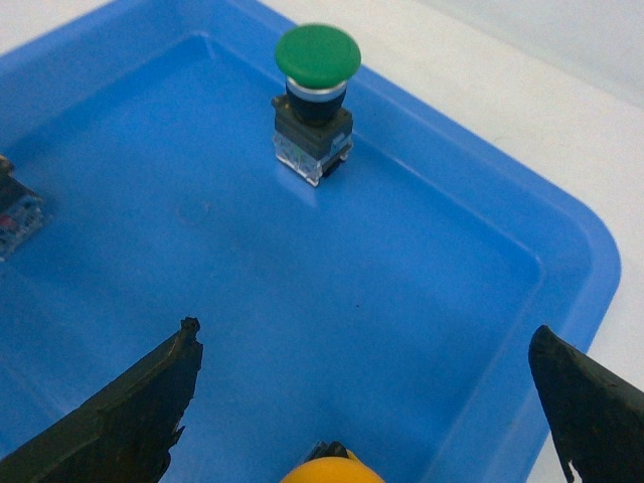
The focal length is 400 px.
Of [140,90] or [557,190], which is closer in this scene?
[557,190]

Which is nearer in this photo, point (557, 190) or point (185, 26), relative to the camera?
point (557, 190)

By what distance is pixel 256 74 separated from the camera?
268mm

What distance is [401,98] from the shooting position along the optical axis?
0.748 feet

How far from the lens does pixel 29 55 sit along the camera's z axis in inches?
8.67

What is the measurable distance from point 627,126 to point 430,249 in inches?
7.54

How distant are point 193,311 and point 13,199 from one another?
0.315 ft

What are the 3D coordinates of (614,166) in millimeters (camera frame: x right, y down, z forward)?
(186, -56, 264)

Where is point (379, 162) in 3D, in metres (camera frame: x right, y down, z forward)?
(0.029, -0.054, 0.242)

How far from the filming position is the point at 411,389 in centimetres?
18.4

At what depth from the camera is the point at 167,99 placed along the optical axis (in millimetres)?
253

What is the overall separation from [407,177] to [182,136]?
136mm

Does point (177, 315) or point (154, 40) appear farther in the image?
point (154, 40)

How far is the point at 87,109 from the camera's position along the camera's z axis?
24.3cm

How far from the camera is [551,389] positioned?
0.093m

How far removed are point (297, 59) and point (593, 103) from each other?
0.793 feet

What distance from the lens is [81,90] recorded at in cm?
24.4
